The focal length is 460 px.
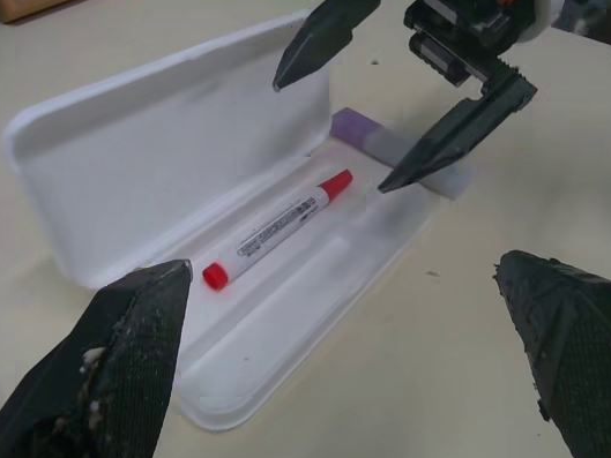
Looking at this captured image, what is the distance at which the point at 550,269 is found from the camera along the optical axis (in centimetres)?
8.5

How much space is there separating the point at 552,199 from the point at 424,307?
0.155m

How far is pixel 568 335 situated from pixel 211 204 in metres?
0.219

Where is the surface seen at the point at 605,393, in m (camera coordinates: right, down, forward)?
(0.045, 0.024, 0.066)

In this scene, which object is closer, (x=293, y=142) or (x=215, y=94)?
(x=215, y=94)

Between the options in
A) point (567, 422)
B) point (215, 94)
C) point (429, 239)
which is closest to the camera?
point (567, 422)

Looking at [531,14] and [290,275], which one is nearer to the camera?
[531,14]

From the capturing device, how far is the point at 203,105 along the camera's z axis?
23.8cm

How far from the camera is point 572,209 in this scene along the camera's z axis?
326 millimetres

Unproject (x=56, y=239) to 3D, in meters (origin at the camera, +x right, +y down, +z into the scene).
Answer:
(-0.103, 0.004, 0.190)

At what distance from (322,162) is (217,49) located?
127mm

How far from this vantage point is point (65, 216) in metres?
0.191

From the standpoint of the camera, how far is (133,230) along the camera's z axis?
0.740 feet

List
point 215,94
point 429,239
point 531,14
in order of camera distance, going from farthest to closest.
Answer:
1. point 429,239
2. point 215,94
3. point 531,14

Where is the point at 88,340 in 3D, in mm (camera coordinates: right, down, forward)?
(-31, 16, 66)

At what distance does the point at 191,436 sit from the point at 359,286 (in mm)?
117

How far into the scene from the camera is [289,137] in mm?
302

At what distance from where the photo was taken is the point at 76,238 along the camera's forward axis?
0.652 ft

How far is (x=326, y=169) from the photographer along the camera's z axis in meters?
0.331

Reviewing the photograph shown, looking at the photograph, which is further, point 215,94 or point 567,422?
point 215,94

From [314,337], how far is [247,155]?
0.117 m

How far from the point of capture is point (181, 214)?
25.0 cm

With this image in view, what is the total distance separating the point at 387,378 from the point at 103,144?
0.169 meters
